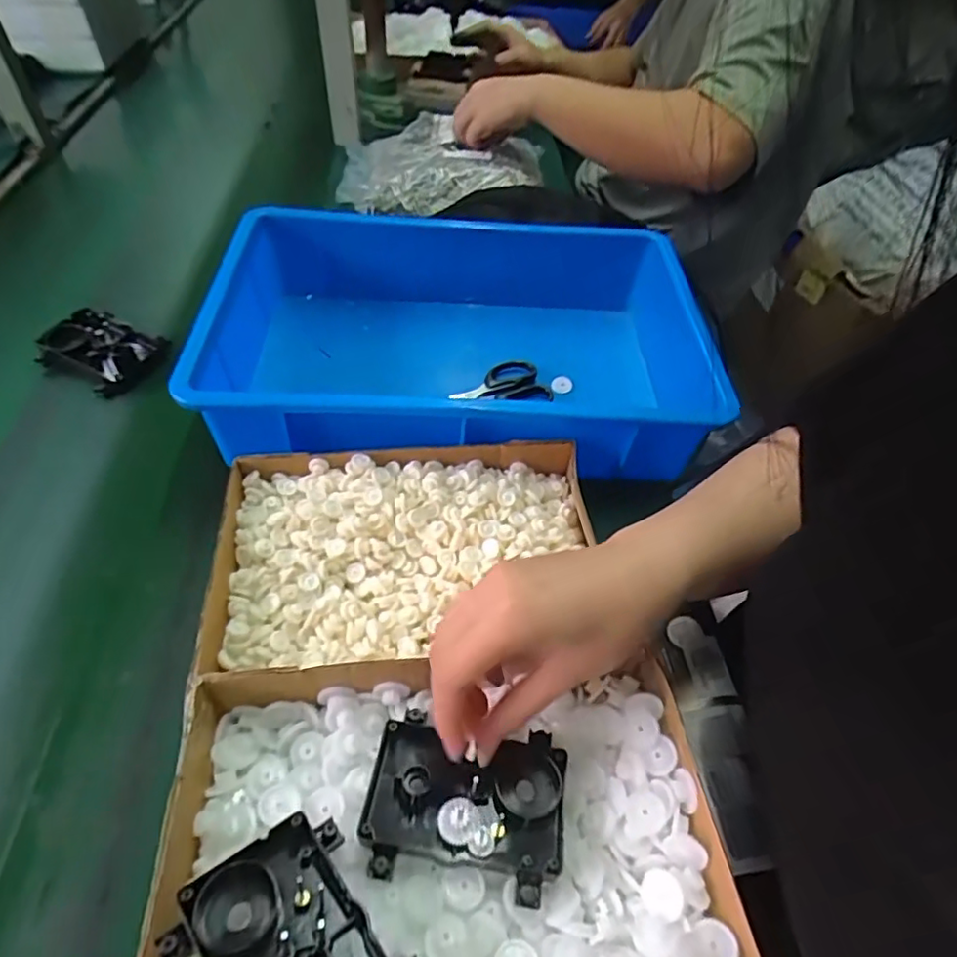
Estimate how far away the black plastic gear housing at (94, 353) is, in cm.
57.9
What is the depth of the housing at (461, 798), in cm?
31.9
